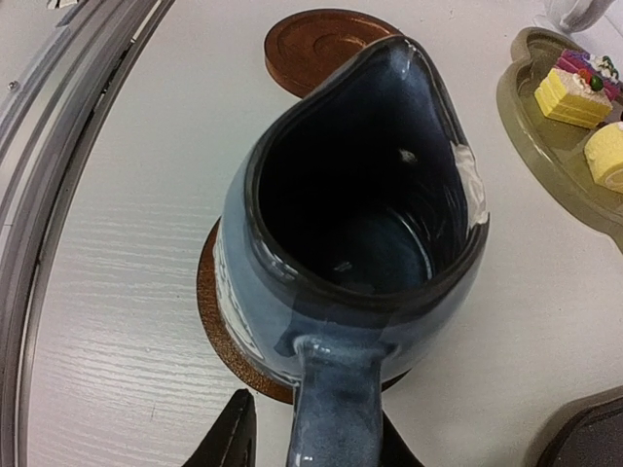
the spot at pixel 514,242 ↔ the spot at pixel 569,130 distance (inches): 5.2
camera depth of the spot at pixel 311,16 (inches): 8.8
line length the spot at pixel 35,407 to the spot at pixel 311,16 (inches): 12.4
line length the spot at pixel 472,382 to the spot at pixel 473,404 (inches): 0.4
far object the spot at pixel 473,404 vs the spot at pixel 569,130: spot at pixel 569,130
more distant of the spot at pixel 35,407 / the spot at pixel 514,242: spot at pixel 514,242
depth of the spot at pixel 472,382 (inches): 5.3
